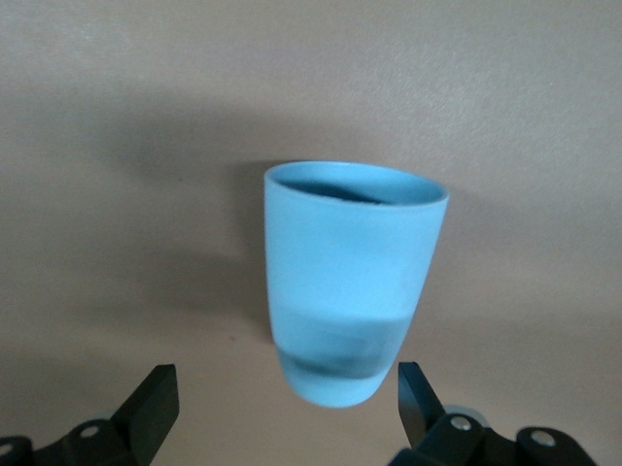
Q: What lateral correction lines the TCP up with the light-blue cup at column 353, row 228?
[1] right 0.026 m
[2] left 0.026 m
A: [1]
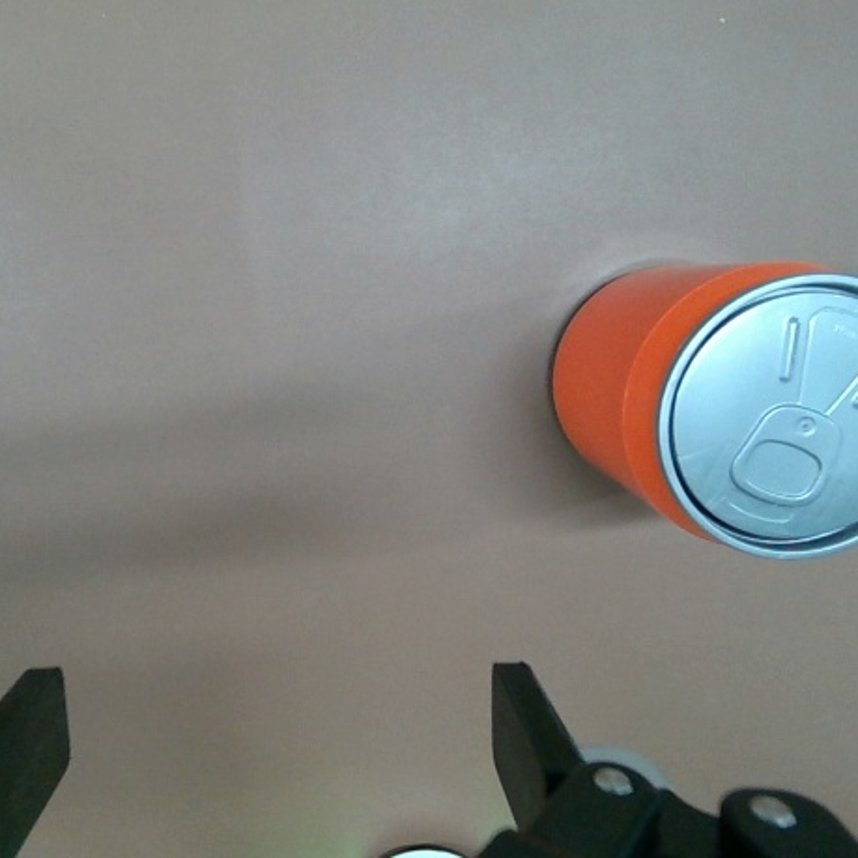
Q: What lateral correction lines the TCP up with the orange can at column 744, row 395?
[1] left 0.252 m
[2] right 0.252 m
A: [2]
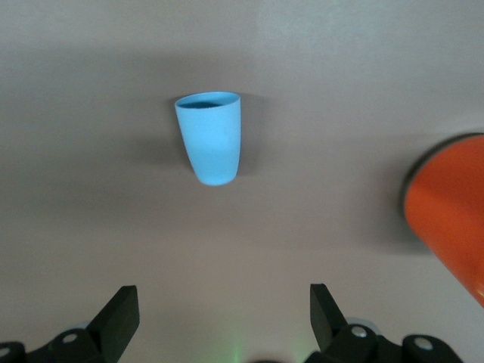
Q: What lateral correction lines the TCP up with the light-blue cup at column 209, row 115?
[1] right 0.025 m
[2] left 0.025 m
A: [2]
